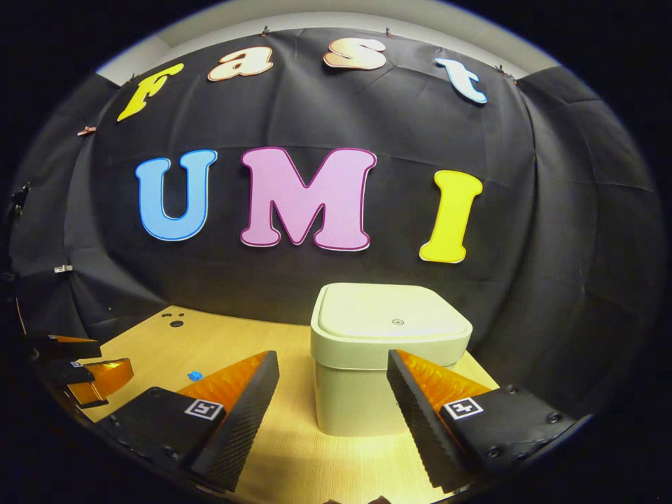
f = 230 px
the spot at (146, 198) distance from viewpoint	51.9 cm
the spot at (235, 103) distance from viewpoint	47.0 cm
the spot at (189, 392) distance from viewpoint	7.1 cm
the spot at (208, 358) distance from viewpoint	49.4 cm
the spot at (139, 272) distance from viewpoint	64.9 cm
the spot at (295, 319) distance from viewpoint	73.7 cm
